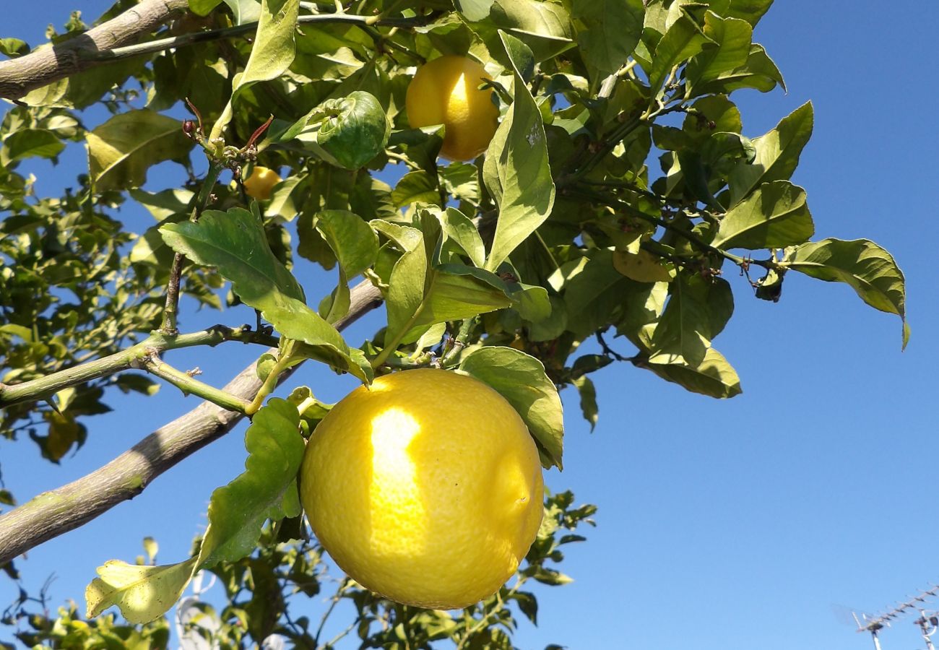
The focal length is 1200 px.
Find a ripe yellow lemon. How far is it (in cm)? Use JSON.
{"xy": [423, 488], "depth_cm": 39.9}
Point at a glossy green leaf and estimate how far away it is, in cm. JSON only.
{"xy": [518, 170], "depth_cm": 41.2}
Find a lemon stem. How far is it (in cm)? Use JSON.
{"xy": [271, 378], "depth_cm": 41.3}
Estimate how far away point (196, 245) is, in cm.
37.4
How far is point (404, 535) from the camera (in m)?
0.40
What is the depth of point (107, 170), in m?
0.58
